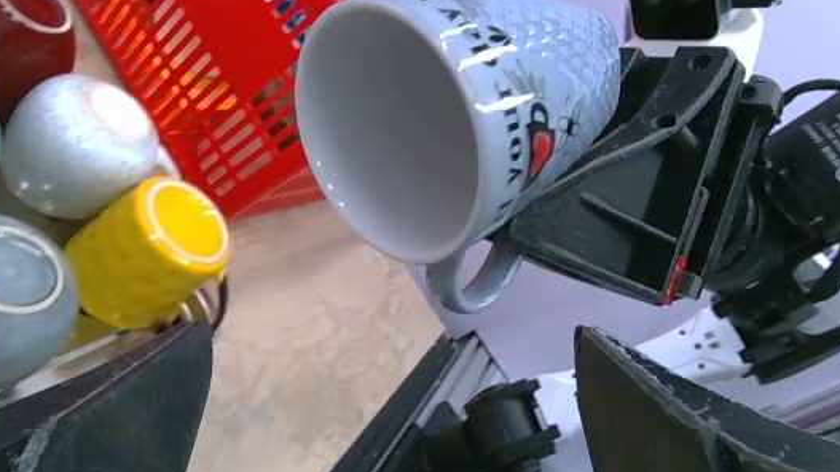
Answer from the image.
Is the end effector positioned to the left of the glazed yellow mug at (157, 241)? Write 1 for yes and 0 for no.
0
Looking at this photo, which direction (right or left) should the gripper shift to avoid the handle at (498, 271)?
Left
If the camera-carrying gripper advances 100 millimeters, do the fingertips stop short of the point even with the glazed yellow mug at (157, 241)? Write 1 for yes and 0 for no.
1
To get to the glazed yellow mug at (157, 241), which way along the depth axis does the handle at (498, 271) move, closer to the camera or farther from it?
Farther
